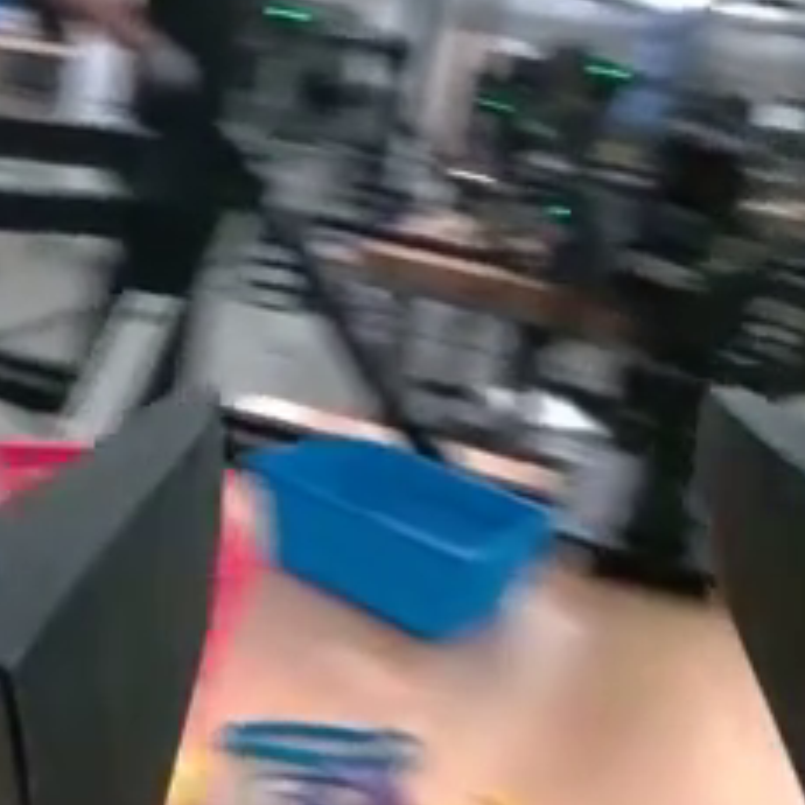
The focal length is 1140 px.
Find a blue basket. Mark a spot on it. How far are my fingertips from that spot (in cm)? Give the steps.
Where the fingertips would meet: at (480, 440), depth ≈ 10.9 cm
Blue basket: at (400, 533), depth ≈ 61.1 cm
Forward = object depth - fingertip depth = 61.1 - 10.9 = 50.2 cm
Right of the fingertips ≈ 0.6 cm
Down from the fingertips ≈ 13.6 cm
Distance = √(forward² + right² + down²) = √(50.2² + 0.6² + 13.6²) = 52.0 cm
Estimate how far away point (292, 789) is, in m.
0.459
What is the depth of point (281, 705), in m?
0.521
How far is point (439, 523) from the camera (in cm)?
71.8
